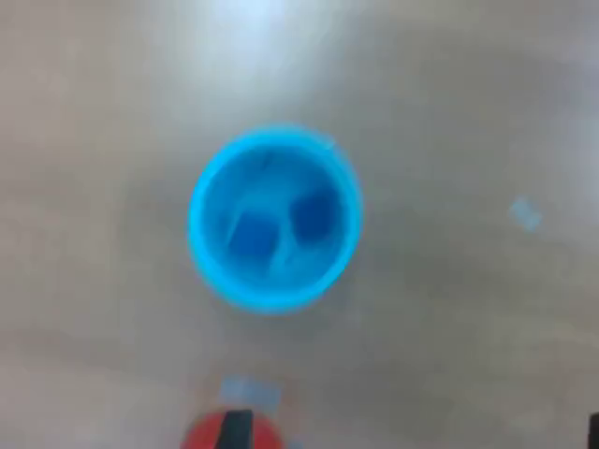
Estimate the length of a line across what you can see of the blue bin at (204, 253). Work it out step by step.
True size ≈ 10.2 cm
Edges: (188, 219), (361, 219)
Size in the image = 361 − 188 = 173 px
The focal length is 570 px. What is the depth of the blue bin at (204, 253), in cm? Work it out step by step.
Distance from the camera = focal length × true size ÷ size in the image = 570 × 10.2 ÷ 173 = 33.6 cm
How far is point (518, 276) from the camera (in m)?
0.409
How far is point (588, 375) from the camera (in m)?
0.420
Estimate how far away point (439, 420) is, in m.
0.425
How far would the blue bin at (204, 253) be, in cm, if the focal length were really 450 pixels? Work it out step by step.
Distance from the camera = focal length × true size ÷ size in the image = 450 × 10.2 ÷ 173 = 26.5 cm
